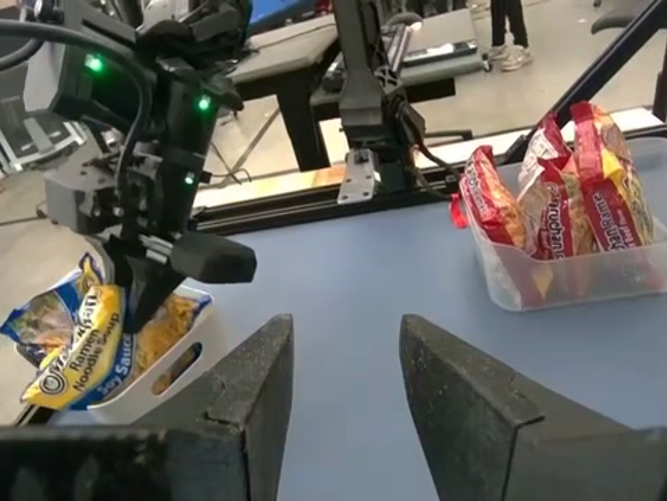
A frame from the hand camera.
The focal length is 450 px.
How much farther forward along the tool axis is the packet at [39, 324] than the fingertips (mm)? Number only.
293
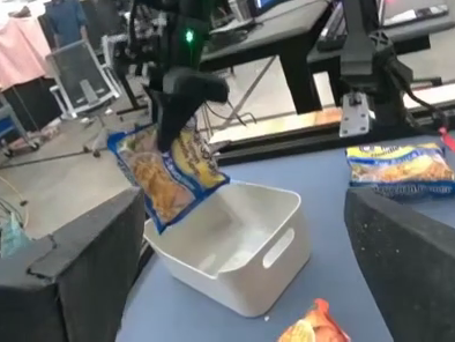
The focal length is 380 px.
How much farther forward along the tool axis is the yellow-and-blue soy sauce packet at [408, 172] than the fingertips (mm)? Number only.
334
